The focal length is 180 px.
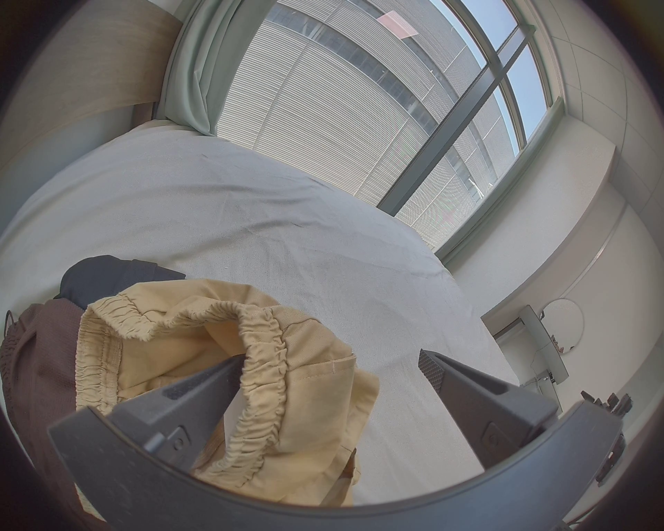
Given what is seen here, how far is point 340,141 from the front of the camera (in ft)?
3.177

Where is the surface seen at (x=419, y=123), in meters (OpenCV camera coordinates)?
(0.609, -0.993, 0.966)

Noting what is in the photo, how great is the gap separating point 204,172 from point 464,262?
7.478 ft

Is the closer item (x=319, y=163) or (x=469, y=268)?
(x=319, y=163)

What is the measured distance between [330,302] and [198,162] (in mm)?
542

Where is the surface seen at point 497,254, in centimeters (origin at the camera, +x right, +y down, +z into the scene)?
(172.2, -12.0, 144.7)

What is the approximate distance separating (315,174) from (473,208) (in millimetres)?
1638

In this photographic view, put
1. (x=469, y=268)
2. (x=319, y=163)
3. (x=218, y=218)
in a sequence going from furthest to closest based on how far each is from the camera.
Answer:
(x=469, y=268)
(x=319, y=163)
(x=218, y=218)

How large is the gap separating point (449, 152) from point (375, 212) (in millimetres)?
818

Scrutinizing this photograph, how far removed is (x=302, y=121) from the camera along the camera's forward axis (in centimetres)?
83.7

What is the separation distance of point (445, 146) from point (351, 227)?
1.073 metres

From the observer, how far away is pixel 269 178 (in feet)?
1.916

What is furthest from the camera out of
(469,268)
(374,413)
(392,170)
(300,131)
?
(469,268)

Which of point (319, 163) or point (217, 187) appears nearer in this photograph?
point (217, 187)

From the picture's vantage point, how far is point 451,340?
489 millimetres

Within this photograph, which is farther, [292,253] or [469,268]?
[469,268]

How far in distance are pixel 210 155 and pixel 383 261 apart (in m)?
0.707

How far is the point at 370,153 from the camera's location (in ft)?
3.489

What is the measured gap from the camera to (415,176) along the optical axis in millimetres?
1175

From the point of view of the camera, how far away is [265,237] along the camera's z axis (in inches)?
14.06

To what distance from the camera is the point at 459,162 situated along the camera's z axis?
1.159m

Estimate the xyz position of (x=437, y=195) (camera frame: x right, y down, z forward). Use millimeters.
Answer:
(913, -612, 1356)

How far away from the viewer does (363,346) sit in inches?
11.82
